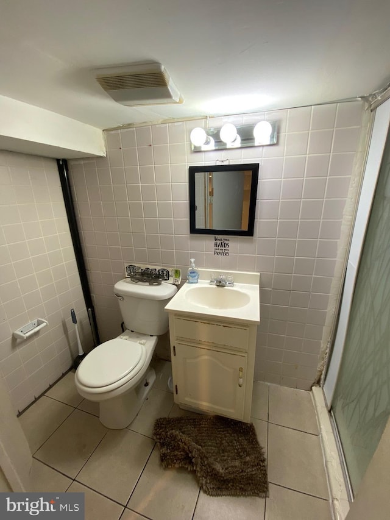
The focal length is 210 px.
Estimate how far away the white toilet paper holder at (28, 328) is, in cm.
131.4
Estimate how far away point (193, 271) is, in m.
1.394
